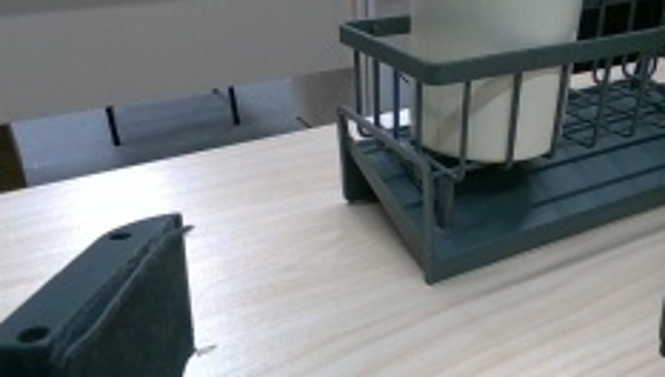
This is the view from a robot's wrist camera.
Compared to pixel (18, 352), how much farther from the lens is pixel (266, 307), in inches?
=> 8.4 inches.
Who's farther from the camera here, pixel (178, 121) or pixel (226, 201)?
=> Pixel (178, 121).
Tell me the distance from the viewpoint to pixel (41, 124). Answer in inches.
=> 94.6 inches.
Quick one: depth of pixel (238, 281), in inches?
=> 11.7 inches.
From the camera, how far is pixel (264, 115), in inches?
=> 93.7 inches.
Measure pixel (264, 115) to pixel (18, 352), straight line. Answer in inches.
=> 92.3 inches.
